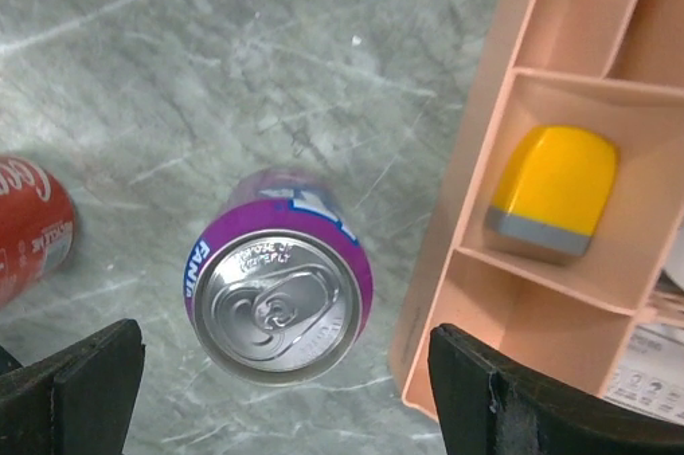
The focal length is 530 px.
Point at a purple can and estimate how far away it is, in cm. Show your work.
Pixel: (278, 279)
Opposite edges: (194, 326), (354, 236)
Apparent size = sqrt((354 - 194)^2 + (326 - 236)^2) = 184 px
Actual size ≈ 6.0 cm
Depth = focal length * actual size / apparent size = 530 * 6.0 / 184 = 17.3 cm
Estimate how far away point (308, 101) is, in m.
0.259
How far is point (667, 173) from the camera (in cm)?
20.0
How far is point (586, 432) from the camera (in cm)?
7.2
